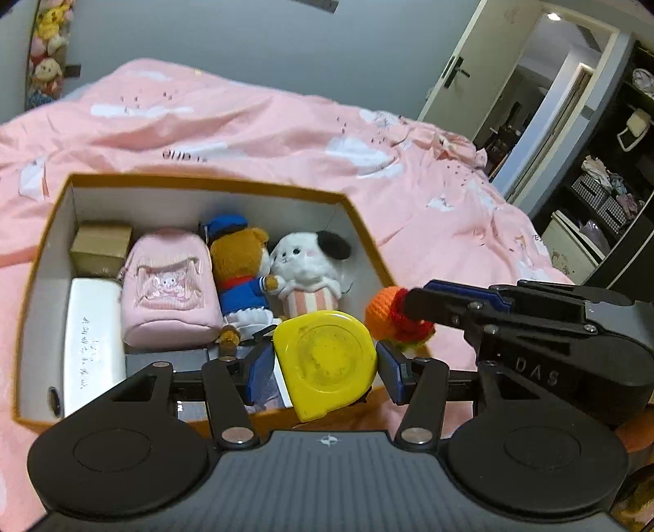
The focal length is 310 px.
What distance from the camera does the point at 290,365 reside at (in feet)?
0.442

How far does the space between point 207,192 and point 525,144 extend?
3637 millimetres

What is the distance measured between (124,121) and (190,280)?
1.214 feet

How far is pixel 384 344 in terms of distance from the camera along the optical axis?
0.133 meters

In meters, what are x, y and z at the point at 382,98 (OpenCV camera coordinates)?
(0.353, -1.167, 1.824)

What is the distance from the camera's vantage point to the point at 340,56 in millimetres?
1585

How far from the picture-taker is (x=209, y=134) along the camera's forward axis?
476 mm

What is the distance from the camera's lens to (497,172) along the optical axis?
3177 mm

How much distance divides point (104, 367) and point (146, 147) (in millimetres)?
374

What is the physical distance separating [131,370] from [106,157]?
11.90 inches

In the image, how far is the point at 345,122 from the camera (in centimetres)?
75.9

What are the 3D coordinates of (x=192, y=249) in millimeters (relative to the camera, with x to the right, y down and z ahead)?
(-134, -19, 272)

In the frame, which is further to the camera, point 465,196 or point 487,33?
point 487,33

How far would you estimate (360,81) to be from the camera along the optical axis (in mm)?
1721

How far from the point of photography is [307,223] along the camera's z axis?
0.355 meters

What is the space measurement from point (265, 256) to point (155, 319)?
0.121 metres

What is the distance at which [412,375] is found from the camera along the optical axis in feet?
0.339

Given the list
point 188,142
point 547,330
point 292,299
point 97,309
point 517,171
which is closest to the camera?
point 547,330

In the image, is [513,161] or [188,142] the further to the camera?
[513,161]

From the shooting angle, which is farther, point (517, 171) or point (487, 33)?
point (517, 171)

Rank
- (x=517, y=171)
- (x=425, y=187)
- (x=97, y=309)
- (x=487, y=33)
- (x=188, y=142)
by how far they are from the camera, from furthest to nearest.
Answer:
(x=517, y=171), (x=487, y=33), (x=425, y=187), (x=188, y=142), (x=97, y=309)

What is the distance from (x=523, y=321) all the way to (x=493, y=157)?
451.3 centimetres

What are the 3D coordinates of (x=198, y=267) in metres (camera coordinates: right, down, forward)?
(-0.122, -0.002, 0.260)
